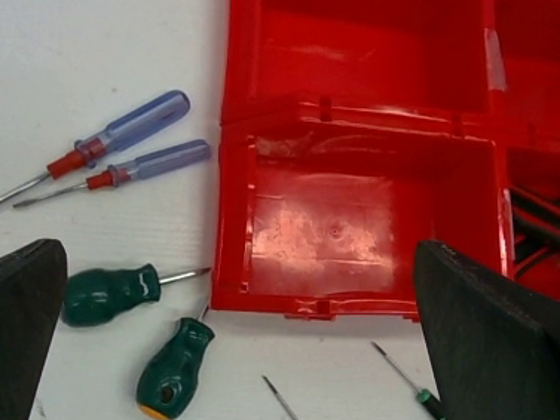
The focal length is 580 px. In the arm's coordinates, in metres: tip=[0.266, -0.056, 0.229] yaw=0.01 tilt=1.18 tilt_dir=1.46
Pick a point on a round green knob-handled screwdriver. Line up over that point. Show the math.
Round green knob-handled screwdriver: pixel (168, 385)
Where the gripper would land: (149, 313)
Error right in the image ≈ 0.010 m
Error up in the image ≈ -0.042 m
Image right, in the arm's axes = (cos(yaw), sin(yaw)) = (cos(0.01), sin(0.01)) = (1.000, 0.010)
Image up, in the arm's axes = (-sin(yaw), cos(yaw)) = (-0.010, 1.000)
Move = error right × image right + error up × image up = 0.010 × (1.000, 0.010) + (-0.042) × (-0.010, 1.000) = (0.010, -0.042) m
Goal = tip + move = (0.266, -0.056) + (0.010, -0.042) = (0.276, -0.098) m
Distance to move = √(0.010² + (-0.042)²) = 0.043 m
Lined up before moving (within 0.02 m)? 0.043 ≥ 0.02, so no
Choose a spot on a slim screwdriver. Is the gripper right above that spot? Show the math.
Slim screwdriver: pixel (428, 404)
Where the gripper would land: (149, 313)
Error right in the image ≈ 0.193 m
Error up in the image ≈ -0.060 m
Image right, in the arm's axes = (cos(yaw), sin(yaw)) = (cos(0.01), sin(0.01)) = (1.000, 0.010)
Image up, in the arm's axes = (-sin(yaw), cos(yaw)) = (-0.010, 1.000)
Move = error right × image right + error up × image up = 0.193 × (1.000, 0.010) + (-0.060) × (-0.010, 1.000) = (0.194, -0.058) m
Goal = tip + move = (0.266, -0.056) + (0.194, -0.058) = (0.460, -0.114) m
Distance to move = √(0.194² + (-0.058)²) = 0.202 m
Lined up (within 0.02 m)? 0.202 ≥ 0.02, so no
